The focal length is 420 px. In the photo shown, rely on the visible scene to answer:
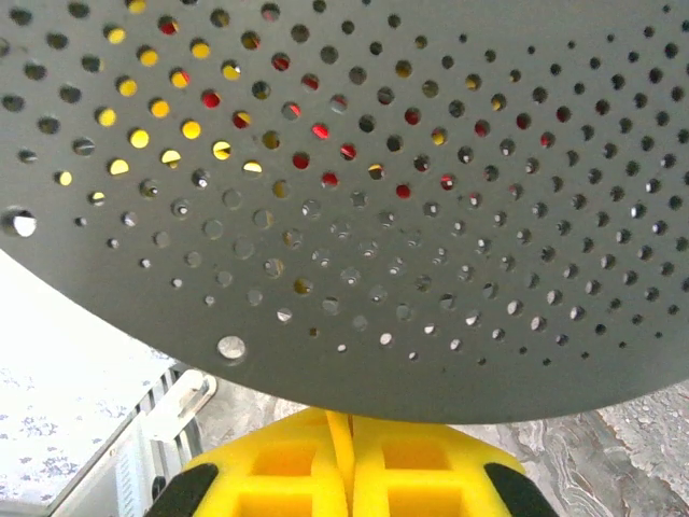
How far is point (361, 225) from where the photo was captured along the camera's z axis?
0.179ft

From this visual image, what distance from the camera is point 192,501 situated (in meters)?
0.055

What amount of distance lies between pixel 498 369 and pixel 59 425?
0.727m

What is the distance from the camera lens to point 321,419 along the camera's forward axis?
0.265 ft

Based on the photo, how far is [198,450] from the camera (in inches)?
19.95

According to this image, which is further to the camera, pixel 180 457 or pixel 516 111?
pixel 180 457

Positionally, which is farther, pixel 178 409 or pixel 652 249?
pixel 178 409

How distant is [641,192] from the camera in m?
0.062

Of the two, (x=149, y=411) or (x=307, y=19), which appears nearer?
(x=307, y=19)

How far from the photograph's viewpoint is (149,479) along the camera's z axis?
0.529 meters

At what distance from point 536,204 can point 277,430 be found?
0.187 ft

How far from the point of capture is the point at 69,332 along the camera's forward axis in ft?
1.810

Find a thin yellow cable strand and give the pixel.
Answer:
[340, 439]

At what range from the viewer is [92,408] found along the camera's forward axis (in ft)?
2.005

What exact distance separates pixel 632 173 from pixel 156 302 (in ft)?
0.233

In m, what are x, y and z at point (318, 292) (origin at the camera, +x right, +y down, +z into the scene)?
(-0.004, 0.004, 0.055)

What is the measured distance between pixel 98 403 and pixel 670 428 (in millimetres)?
675

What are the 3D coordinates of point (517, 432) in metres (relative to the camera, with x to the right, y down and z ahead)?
(0.124, 0.126, 0.303)
